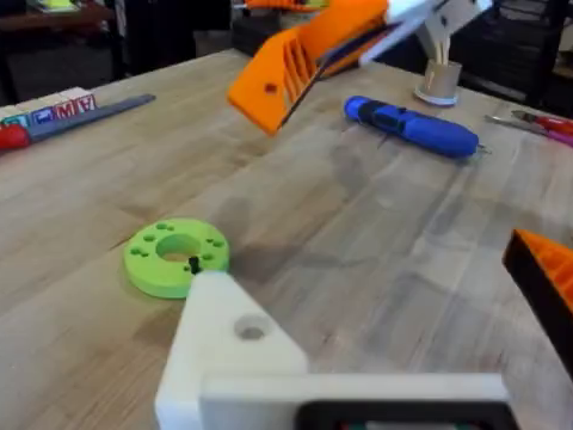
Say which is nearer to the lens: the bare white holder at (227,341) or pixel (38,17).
The bare white holder at (227,341).
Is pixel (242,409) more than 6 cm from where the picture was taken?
Yes.
